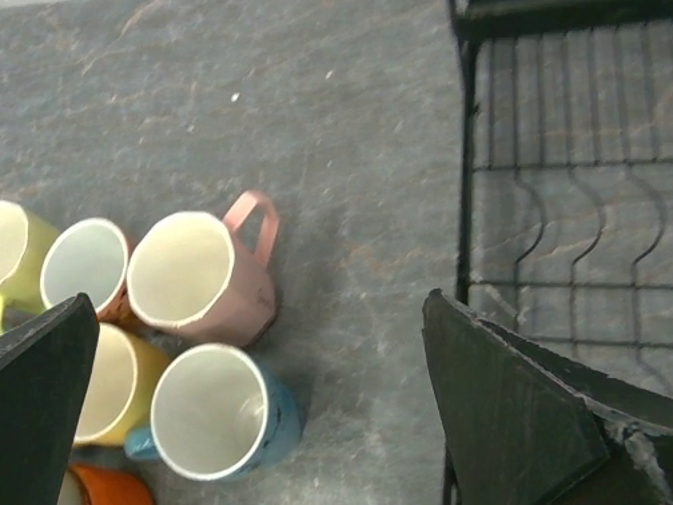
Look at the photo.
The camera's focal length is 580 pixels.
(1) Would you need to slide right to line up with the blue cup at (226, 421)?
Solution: No
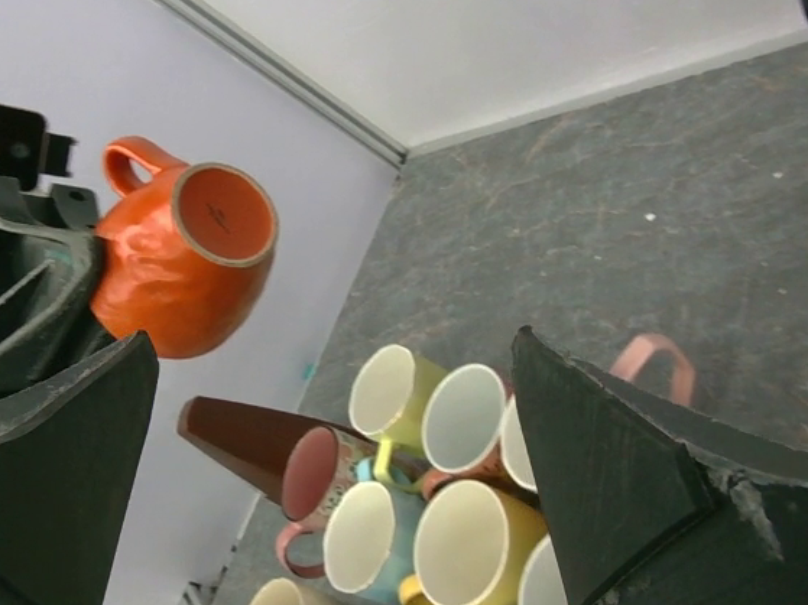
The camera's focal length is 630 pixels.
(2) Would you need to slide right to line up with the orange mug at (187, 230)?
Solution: No
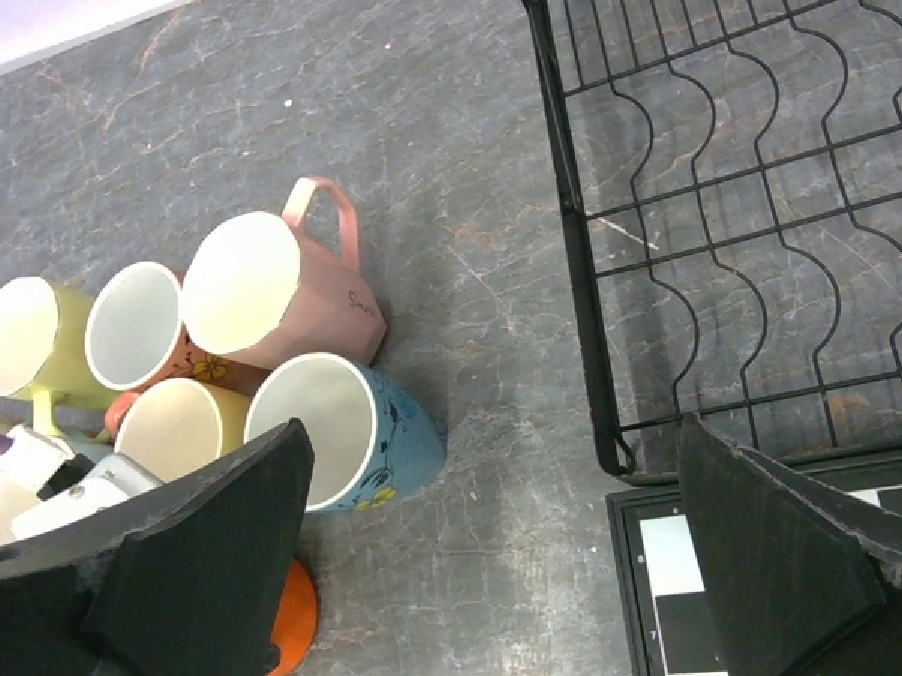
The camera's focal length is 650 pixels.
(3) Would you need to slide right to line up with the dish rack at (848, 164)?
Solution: Yes
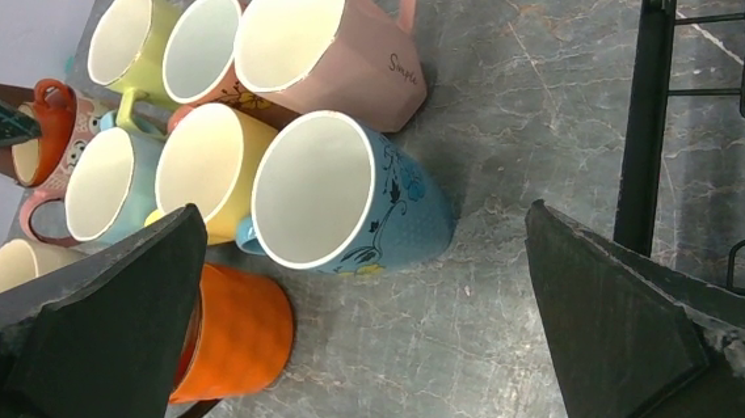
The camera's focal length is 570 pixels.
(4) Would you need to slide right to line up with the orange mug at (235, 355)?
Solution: No
